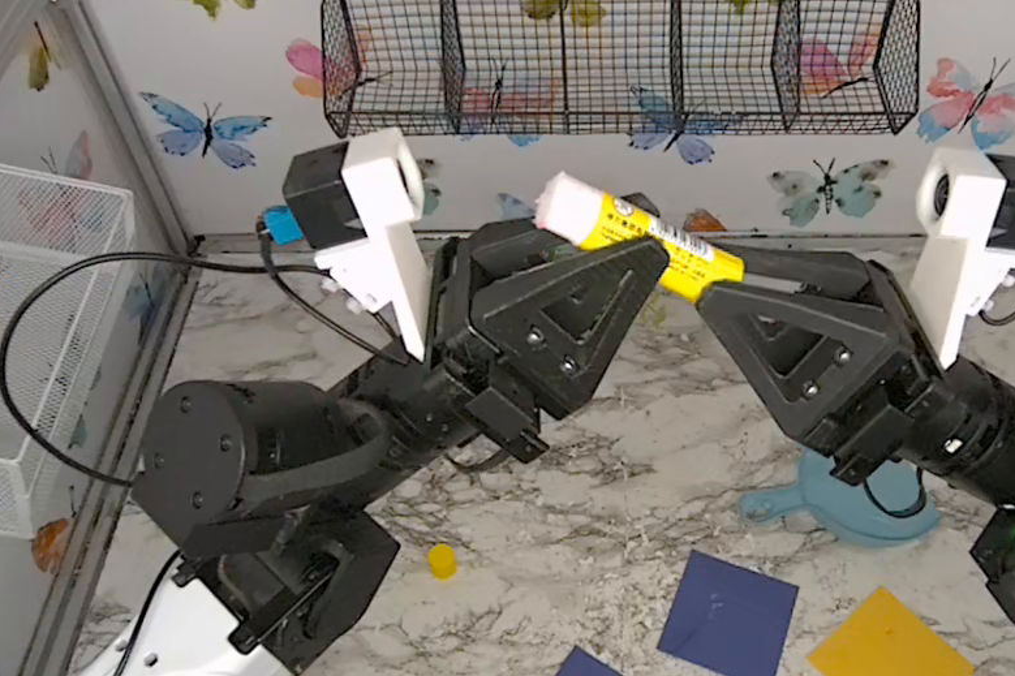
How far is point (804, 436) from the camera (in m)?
0.433
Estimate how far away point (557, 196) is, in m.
0.390
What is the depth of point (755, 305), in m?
0.411
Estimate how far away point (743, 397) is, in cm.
108.9
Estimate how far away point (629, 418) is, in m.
1.072
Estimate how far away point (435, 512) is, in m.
0.997
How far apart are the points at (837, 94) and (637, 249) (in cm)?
81.0
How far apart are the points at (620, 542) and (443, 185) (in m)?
0.508
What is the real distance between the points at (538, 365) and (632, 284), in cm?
5.3
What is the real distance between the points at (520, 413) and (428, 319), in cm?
6.0
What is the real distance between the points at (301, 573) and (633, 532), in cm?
56.1
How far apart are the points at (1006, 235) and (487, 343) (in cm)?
21.4
